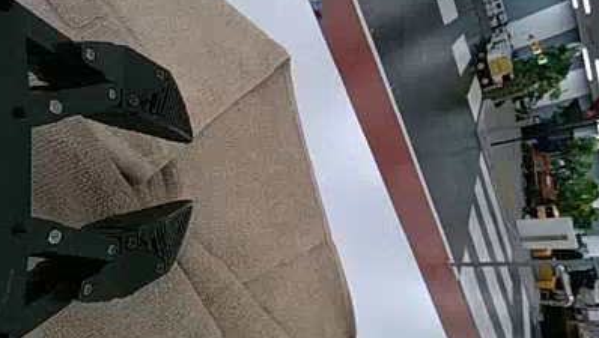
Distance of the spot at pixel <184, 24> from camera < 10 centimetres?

no

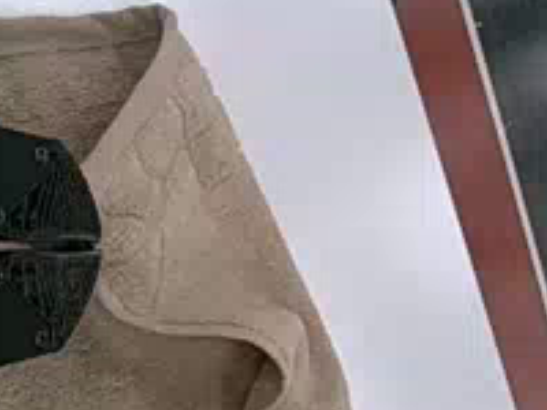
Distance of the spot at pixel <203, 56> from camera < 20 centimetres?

no

